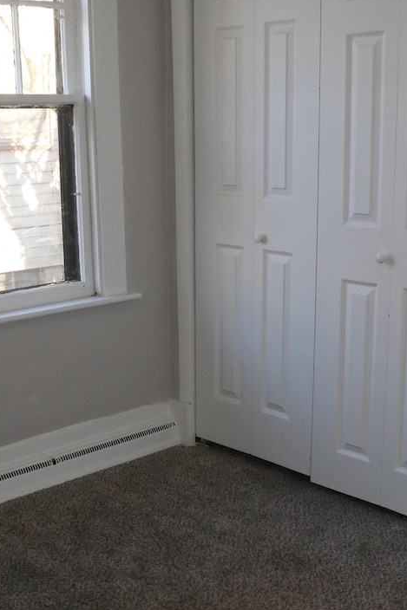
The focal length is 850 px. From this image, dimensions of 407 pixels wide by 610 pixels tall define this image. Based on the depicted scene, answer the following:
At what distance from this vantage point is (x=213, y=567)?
2589 millimetres

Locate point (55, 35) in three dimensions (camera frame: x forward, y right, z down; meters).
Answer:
(3.07, -0.53, -0.97)

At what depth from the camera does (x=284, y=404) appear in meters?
3.19

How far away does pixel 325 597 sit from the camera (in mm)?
2425

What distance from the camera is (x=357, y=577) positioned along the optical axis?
8.28 ft

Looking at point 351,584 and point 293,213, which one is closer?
point 351,584

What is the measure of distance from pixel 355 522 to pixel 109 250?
1.34 m

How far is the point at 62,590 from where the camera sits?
96.9 inches

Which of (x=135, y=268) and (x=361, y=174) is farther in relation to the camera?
(x=135, y=268)

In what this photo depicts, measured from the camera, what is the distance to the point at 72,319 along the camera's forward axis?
3192mm

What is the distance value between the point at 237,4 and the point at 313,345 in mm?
1241

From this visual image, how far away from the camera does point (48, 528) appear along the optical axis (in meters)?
2.82

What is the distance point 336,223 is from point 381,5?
0.69 meters

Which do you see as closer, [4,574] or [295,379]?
[4,574]

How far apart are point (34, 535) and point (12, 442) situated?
423 mm

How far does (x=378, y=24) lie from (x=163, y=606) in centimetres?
186

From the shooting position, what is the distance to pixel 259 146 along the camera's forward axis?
309 cm

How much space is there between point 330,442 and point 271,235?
0.77m

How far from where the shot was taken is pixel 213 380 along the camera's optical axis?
3447mm

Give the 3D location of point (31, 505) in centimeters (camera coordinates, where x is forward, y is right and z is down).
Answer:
(299, -61, 71)

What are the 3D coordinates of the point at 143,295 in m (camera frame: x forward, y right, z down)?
(3.43, -0.24, -0.04)
